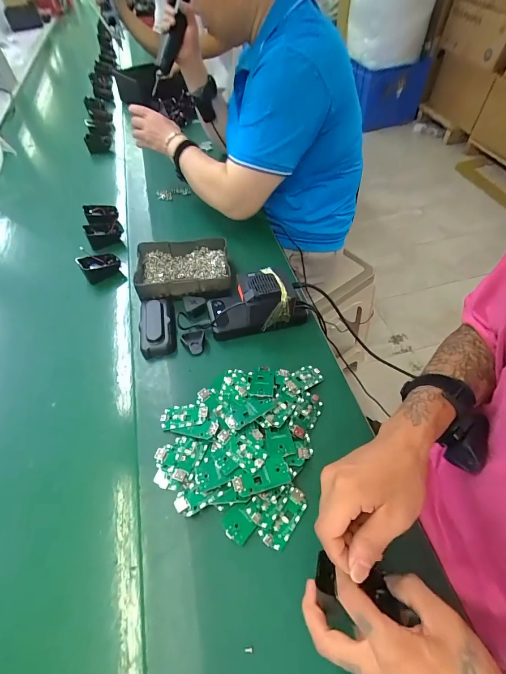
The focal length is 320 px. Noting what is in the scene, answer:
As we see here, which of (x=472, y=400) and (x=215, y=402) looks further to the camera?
(x=215, y=402)

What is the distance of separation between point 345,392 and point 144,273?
39.3 centimetres

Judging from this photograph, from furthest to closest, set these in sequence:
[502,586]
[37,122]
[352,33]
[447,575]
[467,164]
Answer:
1. [467,164]
2. [352,33]
3. [37,122]
4. [447,575]
5. [502,586]

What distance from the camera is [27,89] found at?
1332mm

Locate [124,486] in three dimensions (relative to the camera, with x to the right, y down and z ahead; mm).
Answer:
(-153, 179, 386)

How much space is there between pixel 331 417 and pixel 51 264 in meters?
0.609

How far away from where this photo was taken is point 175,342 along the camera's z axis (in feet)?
1.686

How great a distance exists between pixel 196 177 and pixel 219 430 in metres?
0.502

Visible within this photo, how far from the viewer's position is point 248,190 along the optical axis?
0.624 meters

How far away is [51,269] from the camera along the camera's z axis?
64.3cm

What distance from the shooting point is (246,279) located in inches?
18.80

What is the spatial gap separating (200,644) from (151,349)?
1.118 feet

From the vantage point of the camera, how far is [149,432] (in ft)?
1.358

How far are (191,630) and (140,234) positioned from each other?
625 millimetres

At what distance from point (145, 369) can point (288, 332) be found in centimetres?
22.9

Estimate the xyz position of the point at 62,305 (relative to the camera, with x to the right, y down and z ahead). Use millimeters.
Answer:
(-367, -61, 623)

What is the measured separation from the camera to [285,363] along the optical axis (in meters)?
0.481

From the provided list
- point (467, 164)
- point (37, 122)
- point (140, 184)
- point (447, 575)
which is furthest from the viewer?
point (467, 164)

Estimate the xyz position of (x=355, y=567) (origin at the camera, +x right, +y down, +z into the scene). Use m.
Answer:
(0.081, 0.181, 0.254)

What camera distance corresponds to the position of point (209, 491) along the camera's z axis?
1.189ft

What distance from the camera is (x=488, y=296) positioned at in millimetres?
366

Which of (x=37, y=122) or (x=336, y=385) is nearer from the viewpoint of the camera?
(x=336, y=385)

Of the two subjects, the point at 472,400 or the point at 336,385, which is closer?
the point at 472,400
